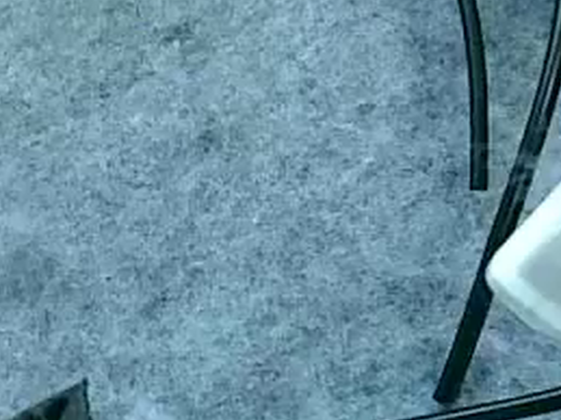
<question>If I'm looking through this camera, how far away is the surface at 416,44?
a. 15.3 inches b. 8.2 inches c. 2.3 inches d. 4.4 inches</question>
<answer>b. 8.2 inches</answer>
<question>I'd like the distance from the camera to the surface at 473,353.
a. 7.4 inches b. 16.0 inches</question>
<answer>a. 7.4 inches</answer>
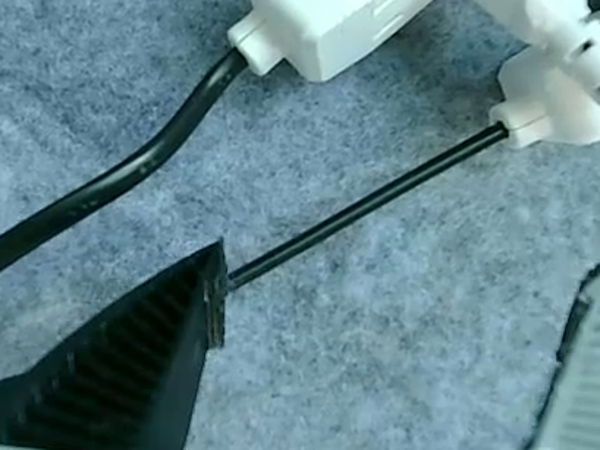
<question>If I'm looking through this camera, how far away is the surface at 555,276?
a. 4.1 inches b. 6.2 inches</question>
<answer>b. 6.2 inches</answer>
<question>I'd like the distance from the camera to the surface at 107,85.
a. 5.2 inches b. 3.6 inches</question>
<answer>a. 5.2 inches</answer>
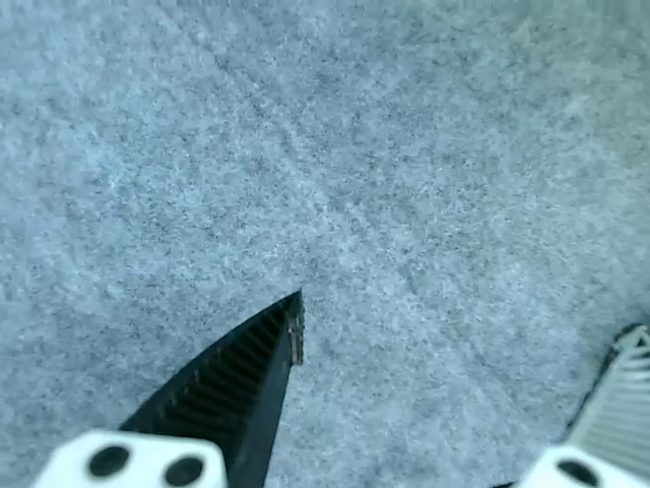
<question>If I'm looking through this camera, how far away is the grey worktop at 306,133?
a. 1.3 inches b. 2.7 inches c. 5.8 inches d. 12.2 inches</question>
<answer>c. 5.8 inches</answer>
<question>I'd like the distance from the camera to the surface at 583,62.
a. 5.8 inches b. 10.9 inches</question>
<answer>a. 5.8 inches</answer>
